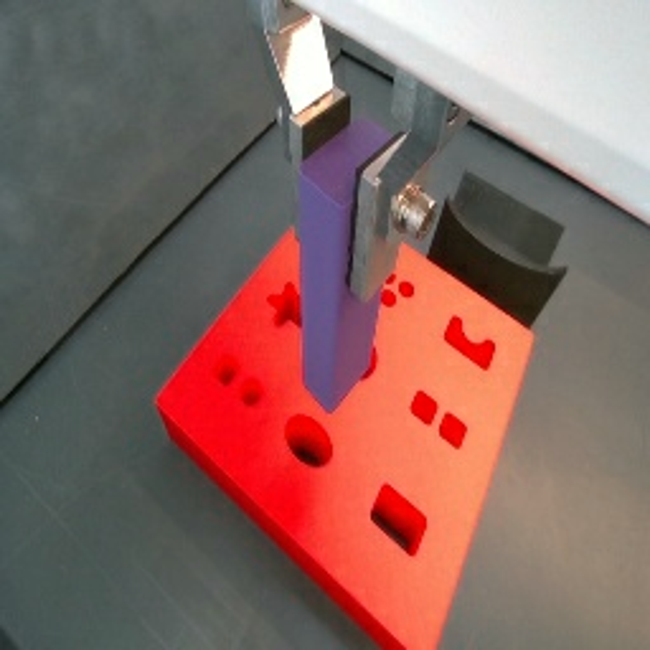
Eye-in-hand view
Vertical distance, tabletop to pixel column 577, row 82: 29.2 cm
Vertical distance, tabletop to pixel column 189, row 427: 4.9 cm
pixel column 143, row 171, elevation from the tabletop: 4.3 cm
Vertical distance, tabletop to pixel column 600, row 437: 0.0 cm
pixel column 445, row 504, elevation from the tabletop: 4.9 cm
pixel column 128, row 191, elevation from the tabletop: 4.1 cm
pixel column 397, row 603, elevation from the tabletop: 4.8 cm
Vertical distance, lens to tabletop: 32.2 cm
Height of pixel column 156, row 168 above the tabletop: 3.9 cm
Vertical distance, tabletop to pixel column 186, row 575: 0.0 cm
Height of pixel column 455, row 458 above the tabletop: 4.9 cm
